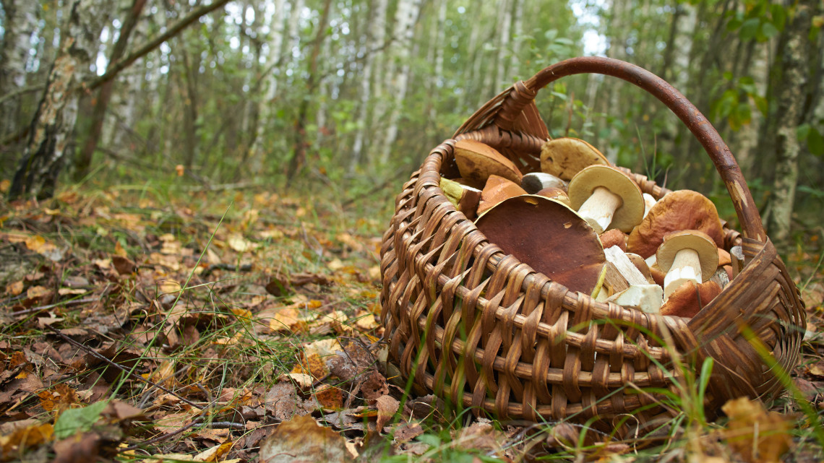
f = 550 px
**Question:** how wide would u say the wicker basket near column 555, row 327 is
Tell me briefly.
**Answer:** Around 0.349 metres across.

